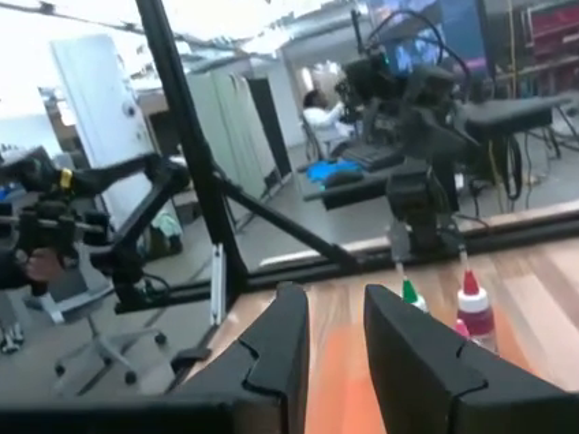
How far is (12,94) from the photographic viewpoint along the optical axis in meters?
4.689

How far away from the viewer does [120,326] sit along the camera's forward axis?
313.4 cm

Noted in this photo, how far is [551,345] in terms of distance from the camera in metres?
0.477

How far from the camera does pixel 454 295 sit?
25.18 inches

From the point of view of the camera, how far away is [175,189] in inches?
34.76

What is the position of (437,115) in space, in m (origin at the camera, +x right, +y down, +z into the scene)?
(0.199, -0.136, 0.594)

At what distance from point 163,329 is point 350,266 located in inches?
95.55

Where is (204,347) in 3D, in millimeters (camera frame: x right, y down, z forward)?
(-131, 201, 677)

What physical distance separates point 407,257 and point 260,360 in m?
0.735

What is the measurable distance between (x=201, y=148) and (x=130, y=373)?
2.037m

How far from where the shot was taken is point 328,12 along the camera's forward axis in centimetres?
490.5

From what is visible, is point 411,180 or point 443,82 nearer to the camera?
point 443,82

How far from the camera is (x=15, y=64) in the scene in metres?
4.596

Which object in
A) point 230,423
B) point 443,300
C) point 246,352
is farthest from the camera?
point 443,300

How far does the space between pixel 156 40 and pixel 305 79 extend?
4613mm

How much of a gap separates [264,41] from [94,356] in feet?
12.602

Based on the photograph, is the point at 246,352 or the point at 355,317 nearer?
the point at 246,352

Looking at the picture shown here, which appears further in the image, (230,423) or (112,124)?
(112,124)

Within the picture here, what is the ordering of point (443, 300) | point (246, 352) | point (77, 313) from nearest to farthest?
1. point (246, 352)
2. point (443, 300)
3. point (77, 313)

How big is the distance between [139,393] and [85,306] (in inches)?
22.13

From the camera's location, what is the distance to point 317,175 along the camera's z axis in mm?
1479

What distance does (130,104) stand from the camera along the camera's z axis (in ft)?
14.983

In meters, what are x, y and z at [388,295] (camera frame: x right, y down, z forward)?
(0.022, 0.017, 0.097)
